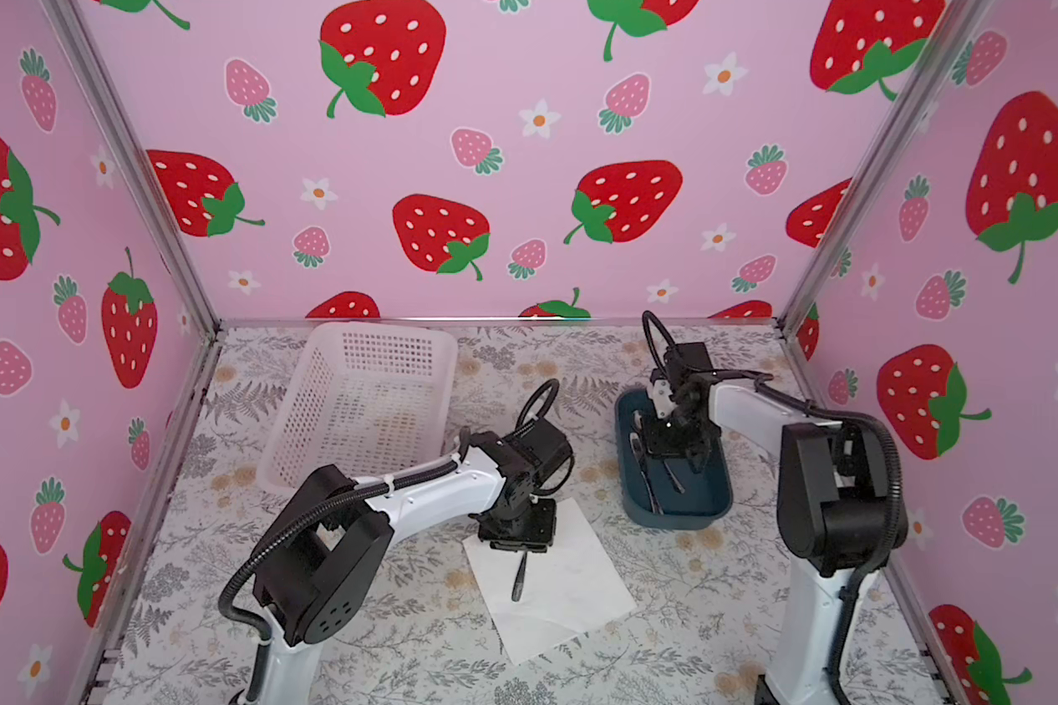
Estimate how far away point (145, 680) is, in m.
0.820
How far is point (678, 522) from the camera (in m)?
0.969
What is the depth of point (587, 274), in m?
1.197
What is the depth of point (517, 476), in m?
0.673
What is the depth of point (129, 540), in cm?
99.5
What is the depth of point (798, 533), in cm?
57.9
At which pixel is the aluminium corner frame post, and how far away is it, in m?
(153, 165), 1.008 m
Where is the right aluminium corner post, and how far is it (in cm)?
(873, 205), 103.9 cm
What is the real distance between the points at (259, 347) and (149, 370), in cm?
21.2
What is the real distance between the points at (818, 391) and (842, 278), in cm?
21.9
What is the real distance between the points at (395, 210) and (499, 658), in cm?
75.4
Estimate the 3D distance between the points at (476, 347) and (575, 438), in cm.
28.0
